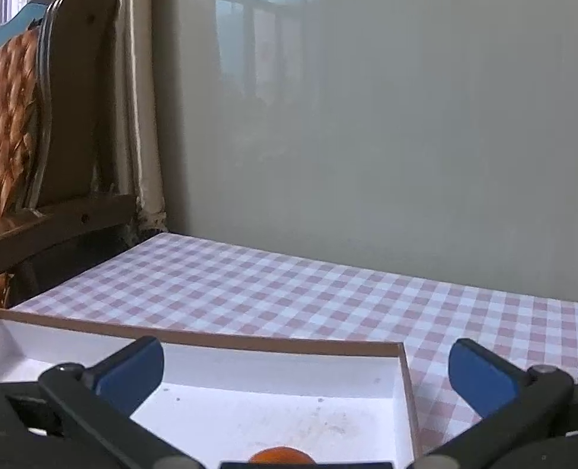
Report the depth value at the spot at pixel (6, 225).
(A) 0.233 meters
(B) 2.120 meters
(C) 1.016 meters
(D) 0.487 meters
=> D
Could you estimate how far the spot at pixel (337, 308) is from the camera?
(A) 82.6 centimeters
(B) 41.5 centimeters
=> B
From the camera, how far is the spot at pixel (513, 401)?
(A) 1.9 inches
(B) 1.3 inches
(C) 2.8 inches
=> C
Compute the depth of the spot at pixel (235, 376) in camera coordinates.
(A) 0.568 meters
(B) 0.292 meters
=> B
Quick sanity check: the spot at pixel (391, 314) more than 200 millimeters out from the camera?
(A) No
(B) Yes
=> B
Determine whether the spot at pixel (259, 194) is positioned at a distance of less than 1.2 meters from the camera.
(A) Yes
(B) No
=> A
